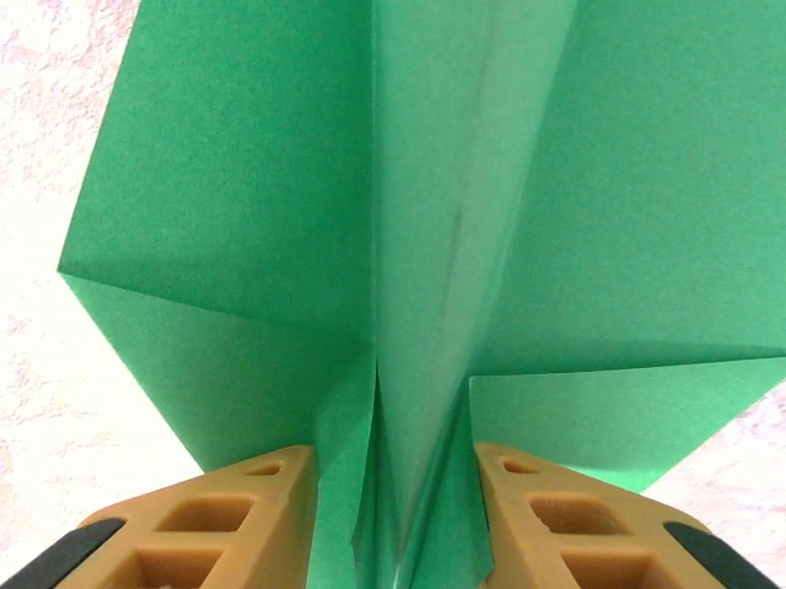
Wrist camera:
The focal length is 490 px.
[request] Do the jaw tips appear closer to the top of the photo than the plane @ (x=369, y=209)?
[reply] No.
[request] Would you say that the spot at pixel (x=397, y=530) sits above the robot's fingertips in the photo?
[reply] No.
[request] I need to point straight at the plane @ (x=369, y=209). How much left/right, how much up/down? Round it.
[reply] You'd go 0 inches to the left and 2 inches up.
